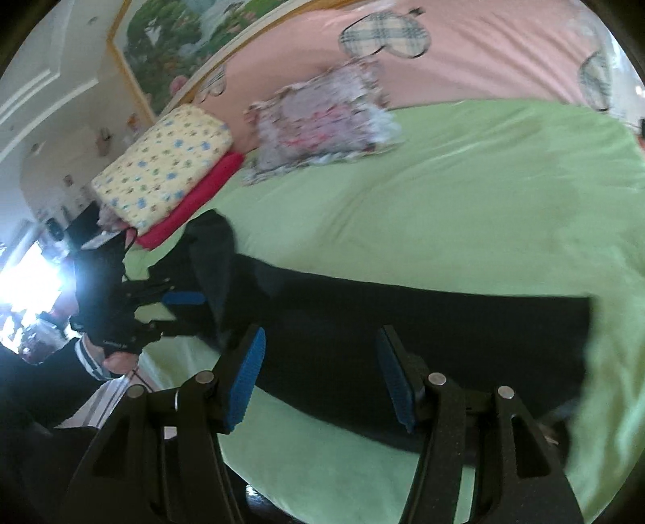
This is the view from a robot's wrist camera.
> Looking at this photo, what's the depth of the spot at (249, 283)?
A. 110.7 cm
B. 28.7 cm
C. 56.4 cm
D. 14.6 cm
B
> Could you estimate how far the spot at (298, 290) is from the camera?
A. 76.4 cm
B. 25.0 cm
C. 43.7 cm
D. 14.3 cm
B
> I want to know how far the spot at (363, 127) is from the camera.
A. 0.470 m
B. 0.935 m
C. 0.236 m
A
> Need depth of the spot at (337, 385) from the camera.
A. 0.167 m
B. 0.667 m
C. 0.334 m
A
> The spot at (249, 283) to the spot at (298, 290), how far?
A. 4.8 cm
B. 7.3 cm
B
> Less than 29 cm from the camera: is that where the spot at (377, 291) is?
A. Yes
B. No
A
